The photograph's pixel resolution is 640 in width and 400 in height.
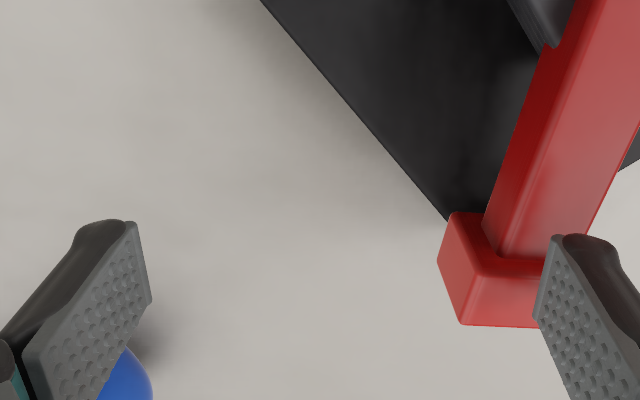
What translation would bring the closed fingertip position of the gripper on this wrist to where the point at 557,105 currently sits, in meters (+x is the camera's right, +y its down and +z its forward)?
(0.047, -0.037, -0.015)

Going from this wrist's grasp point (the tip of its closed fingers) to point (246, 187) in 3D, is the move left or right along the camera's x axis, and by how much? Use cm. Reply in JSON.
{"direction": "left", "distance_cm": 3.0}

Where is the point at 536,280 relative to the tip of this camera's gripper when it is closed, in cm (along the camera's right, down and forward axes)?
(5.0, 0.4, 0.4)

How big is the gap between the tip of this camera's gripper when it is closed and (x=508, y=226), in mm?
44

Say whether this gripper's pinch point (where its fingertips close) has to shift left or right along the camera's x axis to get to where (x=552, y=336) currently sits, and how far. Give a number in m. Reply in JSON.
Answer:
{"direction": "right", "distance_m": 0.048}

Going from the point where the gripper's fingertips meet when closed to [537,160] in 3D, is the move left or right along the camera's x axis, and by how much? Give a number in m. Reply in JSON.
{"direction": "right", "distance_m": 0.046}

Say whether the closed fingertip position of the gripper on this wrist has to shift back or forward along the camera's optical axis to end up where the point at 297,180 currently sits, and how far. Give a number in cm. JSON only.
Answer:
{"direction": "forward", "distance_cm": 5.3}

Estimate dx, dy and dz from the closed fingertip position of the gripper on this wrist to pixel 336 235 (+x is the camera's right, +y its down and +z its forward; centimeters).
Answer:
(0.1, -0.3, 6.7)

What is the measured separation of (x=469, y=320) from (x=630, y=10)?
0.082 metres

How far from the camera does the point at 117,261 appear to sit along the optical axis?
0.402 ft

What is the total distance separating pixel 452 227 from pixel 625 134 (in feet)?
0.166

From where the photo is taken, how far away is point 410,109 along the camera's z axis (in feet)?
0.505

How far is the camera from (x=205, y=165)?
7.19 inches

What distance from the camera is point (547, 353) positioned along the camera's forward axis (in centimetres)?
24.6

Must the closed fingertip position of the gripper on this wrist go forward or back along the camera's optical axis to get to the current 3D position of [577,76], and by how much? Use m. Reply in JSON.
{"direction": "back", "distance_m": 0.019}

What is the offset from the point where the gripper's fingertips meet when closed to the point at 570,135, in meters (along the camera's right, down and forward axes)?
(0.052, -0.031, -0.012)

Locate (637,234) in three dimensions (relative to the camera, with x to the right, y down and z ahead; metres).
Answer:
(0.122, 0.013, 0.211)

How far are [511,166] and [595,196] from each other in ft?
0.068

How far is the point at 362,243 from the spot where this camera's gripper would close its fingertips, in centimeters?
7.0

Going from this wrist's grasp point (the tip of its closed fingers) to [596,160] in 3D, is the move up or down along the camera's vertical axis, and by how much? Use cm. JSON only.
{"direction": "up", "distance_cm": 2.5}
